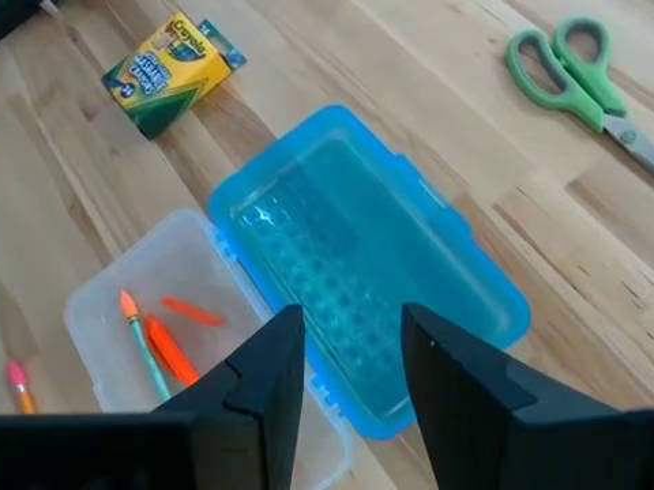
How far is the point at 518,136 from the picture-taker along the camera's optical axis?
1.128ft

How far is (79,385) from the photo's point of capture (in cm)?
35.1

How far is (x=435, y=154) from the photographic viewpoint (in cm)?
35.2

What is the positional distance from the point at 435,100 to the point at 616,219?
16.2 cm

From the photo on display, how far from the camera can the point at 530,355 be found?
29.8 cm

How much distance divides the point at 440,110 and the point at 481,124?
34mm

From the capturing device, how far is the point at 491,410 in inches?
2.52

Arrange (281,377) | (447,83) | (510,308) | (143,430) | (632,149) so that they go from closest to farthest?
(143,430)
(281,377)
(510,308)
(632,149)
(447,83)

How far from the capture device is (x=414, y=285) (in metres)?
0.323

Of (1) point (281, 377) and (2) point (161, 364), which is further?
(2) point (161, 364)

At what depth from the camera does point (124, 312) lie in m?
0.357

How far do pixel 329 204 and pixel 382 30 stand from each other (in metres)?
0.173

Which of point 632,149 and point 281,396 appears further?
point 632,149

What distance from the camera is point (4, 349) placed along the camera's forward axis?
375 millimetres

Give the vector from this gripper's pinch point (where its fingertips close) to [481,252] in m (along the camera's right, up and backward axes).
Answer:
(0.097, 0.014, -0.193)

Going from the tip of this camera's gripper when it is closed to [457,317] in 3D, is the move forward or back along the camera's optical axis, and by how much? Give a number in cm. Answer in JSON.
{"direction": "forward", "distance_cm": 20.1}

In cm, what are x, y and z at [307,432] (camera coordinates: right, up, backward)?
(-1.4, -13.0, -30.7)

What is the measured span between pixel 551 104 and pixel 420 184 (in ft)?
0.403

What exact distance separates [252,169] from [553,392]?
0.310 m

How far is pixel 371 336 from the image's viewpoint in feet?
1.044

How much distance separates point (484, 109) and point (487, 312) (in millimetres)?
163

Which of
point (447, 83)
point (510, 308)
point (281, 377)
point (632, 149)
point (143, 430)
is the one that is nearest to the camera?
point (143, 430)

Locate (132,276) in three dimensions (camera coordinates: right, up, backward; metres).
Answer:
(-0.158, -0.026, -0.354)

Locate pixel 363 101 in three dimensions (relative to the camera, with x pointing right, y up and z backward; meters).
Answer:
(0.030, 0.123, -0.379)

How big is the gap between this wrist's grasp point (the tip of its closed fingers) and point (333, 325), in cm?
22.0

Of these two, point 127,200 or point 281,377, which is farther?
point 127,200

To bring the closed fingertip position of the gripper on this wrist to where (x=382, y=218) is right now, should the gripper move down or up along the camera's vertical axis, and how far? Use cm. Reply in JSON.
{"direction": "up", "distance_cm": 3.9}
